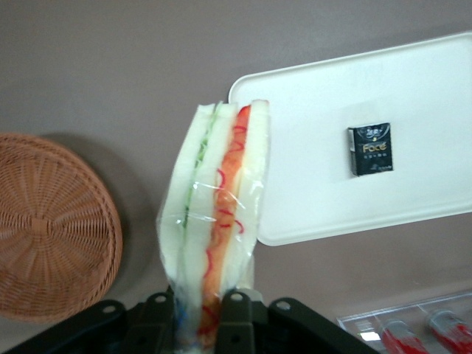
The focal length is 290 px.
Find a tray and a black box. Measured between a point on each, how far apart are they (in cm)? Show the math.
Tray: at (413, 88), depth ≈ 41.9 cm
Black box: at (370, 148), depth ≈ 40.7 cm
Offset in the image plane ≈ 11.3 cm
Depth offset = 41.9 − 40.7 = 1.2 cm
Distance = √(offset in the image plane² + depth offset²) = √(11.3² + 1.2²) = 11.4 cm
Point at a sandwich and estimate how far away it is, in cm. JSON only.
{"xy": [214, 214], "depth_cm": 13.0}
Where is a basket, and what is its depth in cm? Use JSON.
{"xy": [51, 228], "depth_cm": 45.3}
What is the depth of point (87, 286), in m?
0.46
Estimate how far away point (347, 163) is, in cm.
44.2
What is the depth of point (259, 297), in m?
0.12
